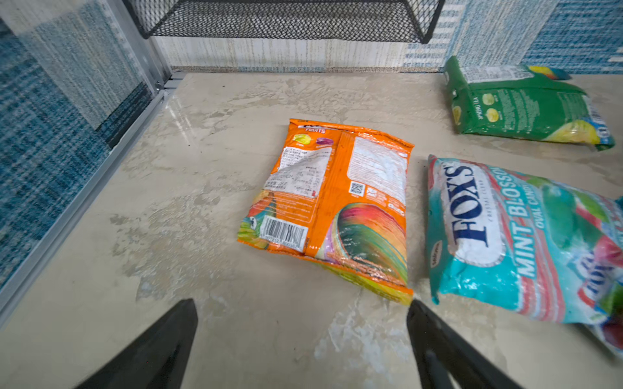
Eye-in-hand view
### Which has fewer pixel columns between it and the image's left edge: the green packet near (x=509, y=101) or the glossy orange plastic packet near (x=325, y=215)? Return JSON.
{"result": "the glossy orange plastic packet"}

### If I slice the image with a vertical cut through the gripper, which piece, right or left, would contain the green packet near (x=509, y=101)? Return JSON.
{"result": "right"}

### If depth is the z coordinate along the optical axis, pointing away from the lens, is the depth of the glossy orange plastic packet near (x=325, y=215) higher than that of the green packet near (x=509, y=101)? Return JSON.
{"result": "no"}

